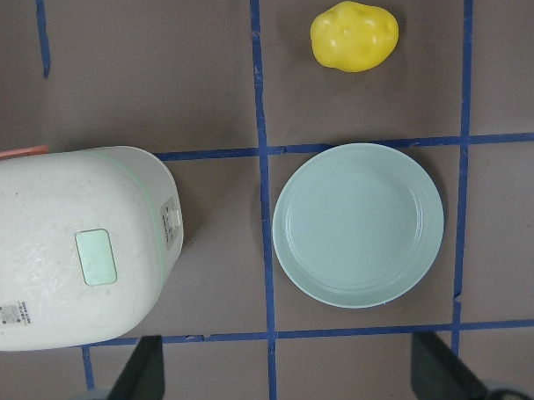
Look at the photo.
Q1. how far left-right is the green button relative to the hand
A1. left by 5.5 inches

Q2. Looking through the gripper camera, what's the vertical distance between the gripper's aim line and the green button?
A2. up by 0.2 inches

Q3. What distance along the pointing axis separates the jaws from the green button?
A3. about 6.3 inches

